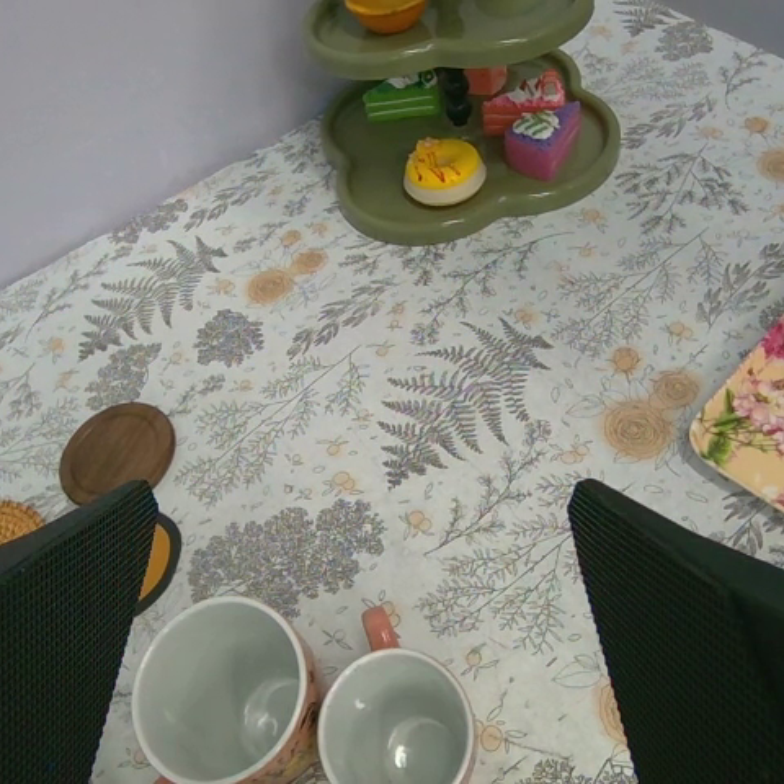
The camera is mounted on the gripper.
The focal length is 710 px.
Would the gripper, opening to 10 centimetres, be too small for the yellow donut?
no
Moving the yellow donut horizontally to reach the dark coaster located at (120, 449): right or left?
left
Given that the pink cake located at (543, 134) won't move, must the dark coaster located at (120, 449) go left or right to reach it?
right
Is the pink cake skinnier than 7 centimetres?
yes
